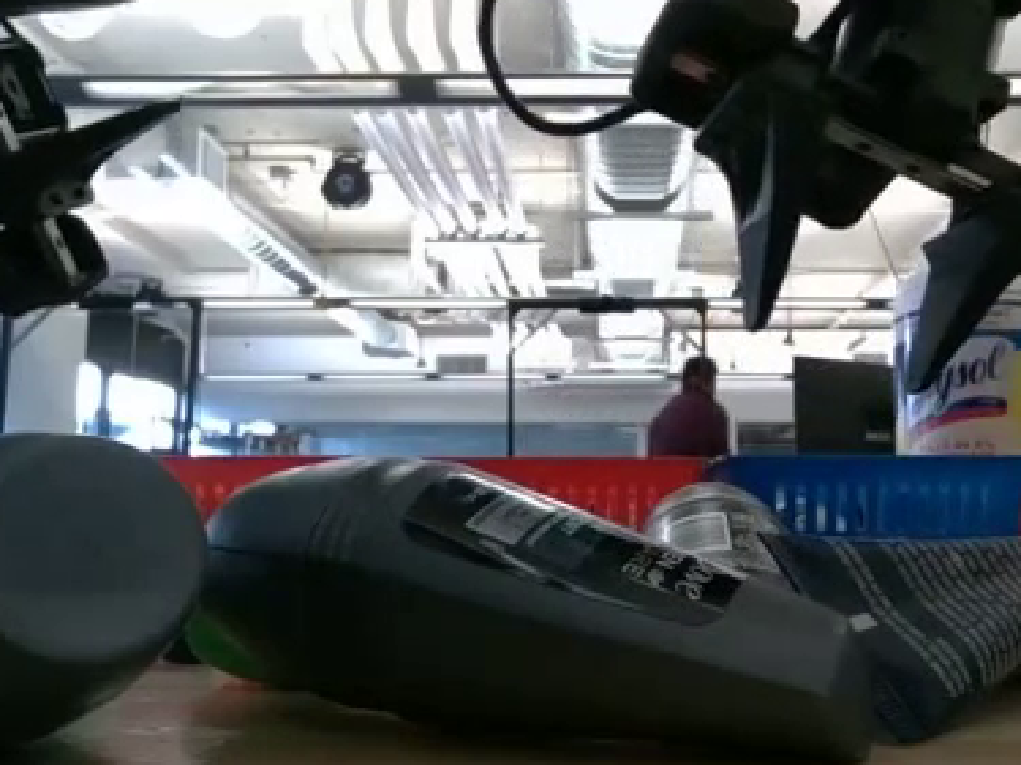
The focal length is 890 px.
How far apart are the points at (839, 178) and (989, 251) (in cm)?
9.1
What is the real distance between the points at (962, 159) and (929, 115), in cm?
2.6
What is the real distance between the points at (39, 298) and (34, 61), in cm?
14.3
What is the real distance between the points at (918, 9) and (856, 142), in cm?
4.6
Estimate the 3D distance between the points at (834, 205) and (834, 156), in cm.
2.7
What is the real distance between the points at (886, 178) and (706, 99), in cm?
8.8
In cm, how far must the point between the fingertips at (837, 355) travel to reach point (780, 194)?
5.8
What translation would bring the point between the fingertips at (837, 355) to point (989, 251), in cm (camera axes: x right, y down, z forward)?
5.0, -3.5, -0.4
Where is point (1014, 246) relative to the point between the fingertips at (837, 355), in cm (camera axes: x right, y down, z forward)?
5.8, -3.6, -0.5
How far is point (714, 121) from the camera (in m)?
0.30
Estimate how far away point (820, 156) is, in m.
0.36
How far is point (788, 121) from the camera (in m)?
0.28
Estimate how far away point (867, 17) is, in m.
0.31
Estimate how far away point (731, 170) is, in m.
0.32
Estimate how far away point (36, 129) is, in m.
0.45
